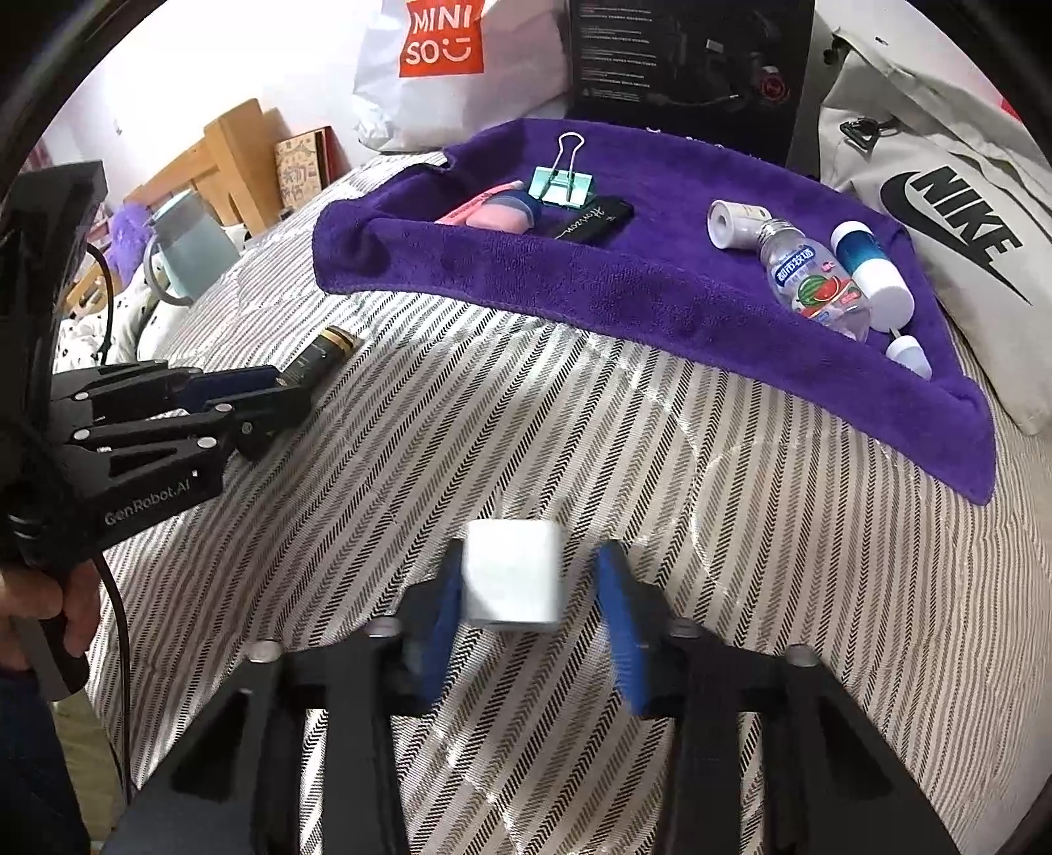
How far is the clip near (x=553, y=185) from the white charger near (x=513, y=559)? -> 23.4cm
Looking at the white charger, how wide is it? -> 2.7cm
